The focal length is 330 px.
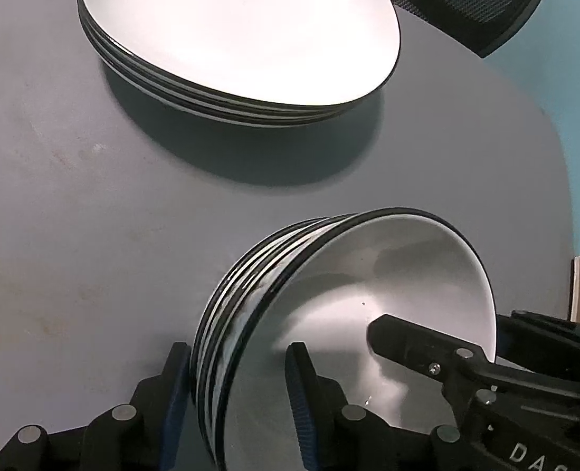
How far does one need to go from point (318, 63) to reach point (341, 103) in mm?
45

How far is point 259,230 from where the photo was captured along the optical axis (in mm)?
163

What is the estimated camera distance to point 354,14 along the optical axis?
0.154 meters

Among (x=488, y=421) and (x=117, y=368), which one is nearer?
(x=488, y=421)

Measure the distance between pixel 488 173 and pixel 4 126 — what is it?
0.359 m

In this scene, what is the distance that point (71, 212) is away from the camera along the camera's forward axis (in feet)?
0.408

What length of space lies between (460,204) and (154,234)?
0.223 metres

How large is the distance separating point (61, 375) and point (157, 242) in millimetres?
82

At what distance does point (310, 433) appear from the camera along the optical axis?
0.071 m

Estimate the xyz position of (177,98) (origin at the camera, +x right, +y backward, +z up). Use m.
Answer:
(-0.039, -0.107, 0.052)

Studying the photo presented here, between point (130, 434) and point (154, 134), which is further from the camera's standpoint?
point (154, 134)

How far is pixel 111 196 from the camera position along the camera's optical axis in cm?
13.3

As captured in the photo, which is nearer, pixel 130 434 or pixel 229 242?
pixel 130 434

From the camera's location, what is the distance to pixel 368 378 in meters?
0.142

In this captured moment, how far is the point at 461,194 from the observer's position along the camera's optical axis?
0.237 metres

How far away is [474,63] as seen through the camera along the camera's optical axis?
0.278m

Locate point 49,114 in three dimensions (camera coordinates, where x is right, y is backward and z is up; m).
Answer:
(-0.114, -0.120, 0.064)
